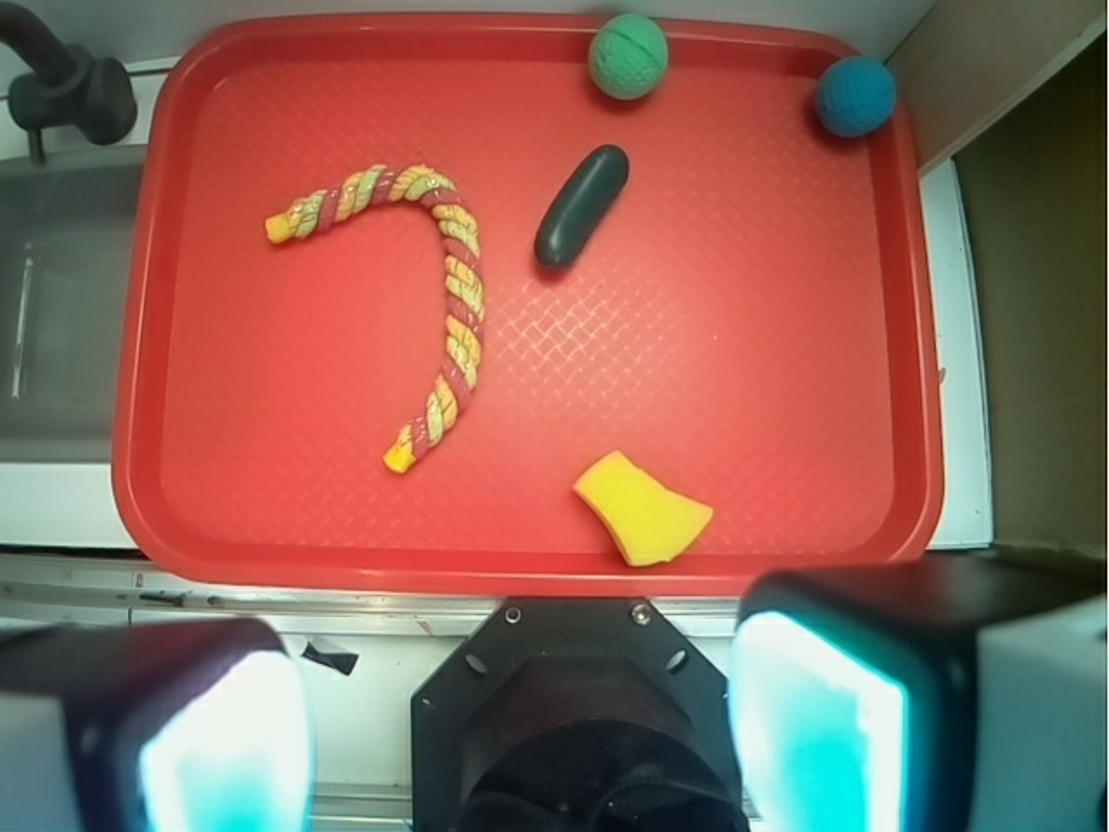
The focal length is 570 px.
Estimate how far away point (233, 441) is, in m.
0.282
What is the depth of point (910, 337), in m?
0.285
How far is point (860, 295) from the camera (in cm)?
29.7
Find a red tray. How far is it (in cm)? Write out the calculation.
Location: (763, 451)
Edges: (127, 305), (929, 305)
Apparent size = 929 − 127 = 802 px
True size ≈ 40.7 cm
Depth = focal length × true size / apparent size = 570 × 40.7 / 802 = 28.9 cm
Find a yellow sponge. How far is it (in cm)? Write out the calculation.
Location: (642, 507)
Edges: (596, 463), (683, 550)
Apparent size = √((683 − 596)² + (550 − 463)²) = 123 px
True size ≈ 5.5 cm
Depth = focal length × true size / apparent size = 570 × 5.5 / 123 = 25.5 cm
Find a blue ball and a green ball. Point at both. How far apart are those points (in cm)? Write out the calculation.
Blue ball: at (853, 96), depth ≈ 28.1 cm
Green ball: at (628, 58), depth ≈ 27.9 cm
Gap in the image plane ≈ 12.0 cm
Depth gap = 28.1 − 27.9 = 0.2 cm
Straight-line distance = √(gap in the image plane² + depth gap²) = √(12.0² + 0.2²) = 12.0 cm
